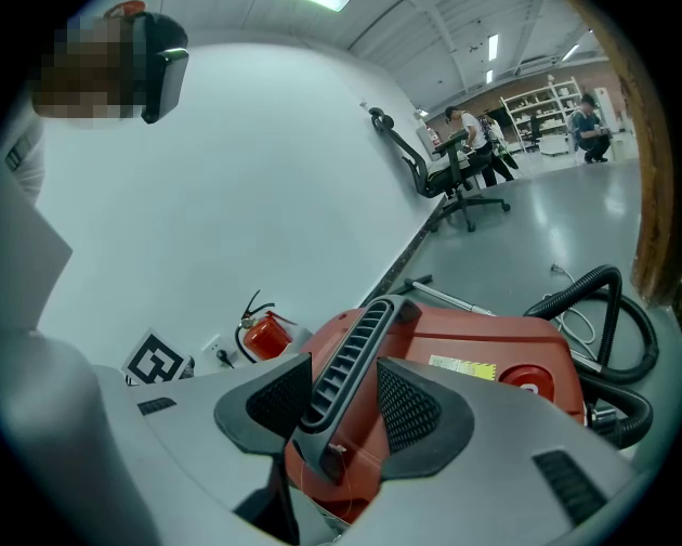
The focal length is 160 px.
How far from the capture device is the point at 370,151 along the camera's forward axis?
3.398 feet

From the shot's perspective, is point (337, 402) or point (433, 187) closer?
point (337, 402)

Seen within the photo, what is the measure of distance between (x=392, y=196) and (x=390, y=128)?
52.2 cm

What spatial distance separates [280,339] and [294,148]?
86.3 centimetres

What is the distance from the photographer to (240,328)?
1.529ft

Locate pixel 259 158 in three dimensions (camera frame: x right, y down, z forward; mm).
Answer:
(-360, -502, 595)

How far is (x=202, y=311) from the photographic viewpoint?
45.7 centimetres

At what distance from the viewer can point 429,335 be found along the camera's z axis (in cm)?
12.5

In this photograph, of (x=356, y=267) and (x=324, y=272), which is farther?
(x=356, y=267)

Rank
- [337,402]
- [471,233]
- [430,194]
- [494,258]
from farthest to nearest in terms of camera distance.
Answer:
[430,194], [471,233], [494,258], [337,402]

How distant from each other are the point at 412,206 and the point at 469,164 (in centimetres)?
56.3

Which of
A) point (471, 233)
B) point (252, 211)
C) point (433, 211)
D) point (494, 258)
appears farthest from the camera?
point (433, 211)

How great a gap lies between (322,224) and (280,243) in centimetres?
22.3

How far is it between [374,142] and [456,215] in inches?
40.24

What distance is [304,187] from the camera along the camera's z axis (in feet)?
2.361

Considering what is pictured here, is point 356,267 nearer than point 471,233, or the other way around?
point 356,267

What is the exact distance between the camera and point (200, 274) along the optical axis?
46.4 centimetres

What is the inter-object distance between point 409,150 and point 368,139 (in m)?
0.322

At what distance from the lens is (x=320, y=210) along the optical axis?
76.3cm

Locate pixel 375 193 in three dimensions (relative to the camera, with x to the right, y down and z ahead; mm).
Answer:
(223, -526, 1007)

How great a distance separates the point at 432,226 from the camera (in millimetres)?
1342

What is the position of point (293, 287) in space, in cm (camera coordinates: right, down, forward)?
(-19.5, 6.0, 66.1)

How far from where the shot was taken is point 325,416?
78mm
